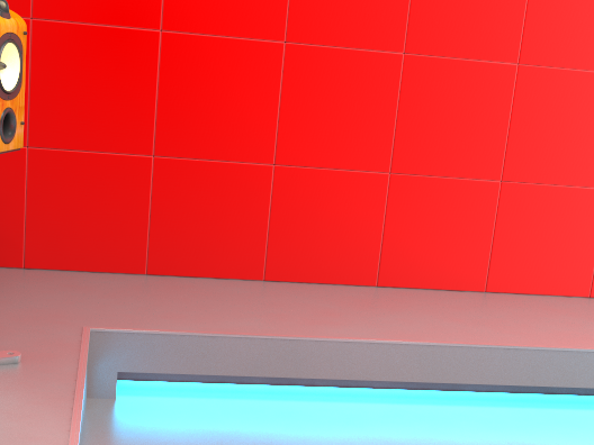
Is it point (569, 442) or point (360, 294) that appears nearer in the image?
point (569, 442)

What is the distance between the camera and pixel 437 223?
4.34 metres

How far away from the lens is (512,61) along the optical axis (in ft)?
14.0

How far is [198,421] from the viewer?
329cm

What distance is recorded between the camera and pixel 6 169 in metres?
3.99

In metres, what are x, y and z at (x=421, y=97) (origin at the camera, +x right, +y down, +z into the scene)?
(0.52, -0.52, 4.23)

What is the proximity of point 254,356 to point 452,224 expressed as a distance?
1.29 m

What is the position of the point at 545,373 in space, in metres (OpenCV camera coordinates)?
(0.92, 0.56, 3.68)

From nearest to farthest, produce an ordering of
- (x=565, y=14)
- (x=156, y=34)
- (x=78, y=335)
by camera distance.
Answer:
(x=78, y=335)
(x=156, y=34)
(x=565, y=14)

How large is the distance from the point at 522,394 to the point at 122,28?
6.99ft

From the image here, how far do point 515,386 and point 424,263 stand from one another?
726 mm

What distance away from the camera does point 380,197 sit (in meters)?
4.28

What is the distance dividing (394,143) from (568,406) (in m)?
1.29

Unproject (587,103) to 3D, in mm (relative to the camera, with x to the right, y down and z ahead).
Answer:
(1254, -509, 4357)

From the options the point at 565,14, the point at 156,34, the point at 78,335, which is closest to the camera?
the point at 78,335

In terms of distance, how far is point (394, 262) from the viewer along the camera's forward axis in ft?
14.3

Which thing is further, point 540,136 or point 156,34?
point 540,136

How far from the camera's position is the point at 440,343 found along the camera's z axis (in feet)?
11.8

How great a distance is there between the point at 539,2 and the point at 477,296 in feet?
4.15

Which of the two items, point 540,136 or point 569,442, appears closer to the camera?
point 569,442

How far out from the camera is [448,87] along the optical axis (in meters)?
4.24

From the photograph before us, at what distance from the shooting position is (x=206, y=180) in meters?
4.14

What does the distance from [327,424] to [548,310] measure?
1316mm
